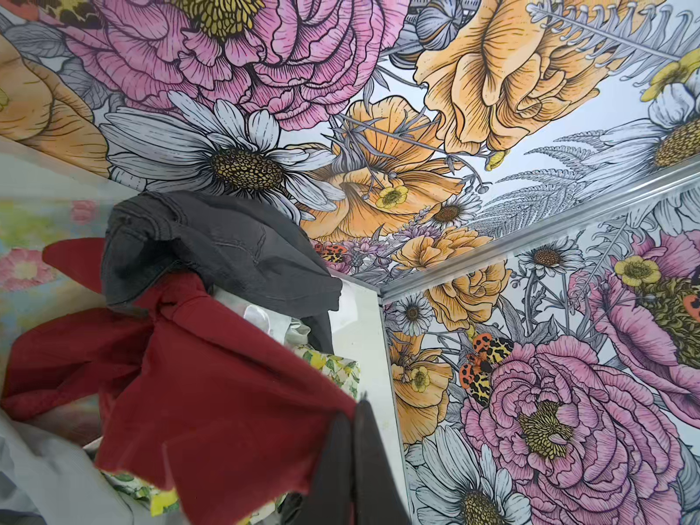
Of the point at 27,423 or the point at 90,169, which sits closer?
the point at 27,423

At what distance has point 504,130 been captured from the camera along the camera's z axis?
1.446 ft

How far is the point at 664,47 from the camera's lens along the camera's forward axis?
0.354m

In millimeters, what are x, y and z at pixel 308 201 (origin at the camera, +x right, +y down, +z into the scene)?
(-76, -104, 532)

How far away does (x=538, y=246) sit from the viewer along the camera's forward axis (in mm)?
687

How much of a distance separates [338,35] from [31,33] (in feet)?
0.974

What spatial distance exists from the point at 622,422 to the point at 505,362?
204mm

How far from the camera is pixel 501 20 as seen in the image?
31.3 centimetres

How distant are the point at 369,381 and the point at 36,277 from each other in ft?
1.939

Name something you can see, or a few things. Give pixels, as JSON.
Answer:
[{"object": "cloth", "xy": [217, 399]}]

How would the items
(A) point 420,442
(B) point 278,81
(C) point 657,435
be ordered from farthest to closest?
(A) point 420,442
(C) point 657,435
(B) point 278,81

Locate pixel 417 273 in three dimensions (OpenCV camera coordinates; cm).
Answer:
(19.1, 2.7, 83.7)

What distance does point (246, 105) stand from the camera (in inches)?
14.42

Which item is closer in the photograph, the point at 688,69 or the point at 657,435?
the point at 688,69

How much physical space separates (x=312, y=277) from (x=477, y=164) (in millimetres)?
334

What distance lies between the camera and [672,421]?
0.490 metres

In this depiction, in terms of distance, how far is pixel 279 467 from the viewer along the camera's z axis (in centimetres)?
10.0

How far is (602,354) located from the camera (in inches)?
22.38
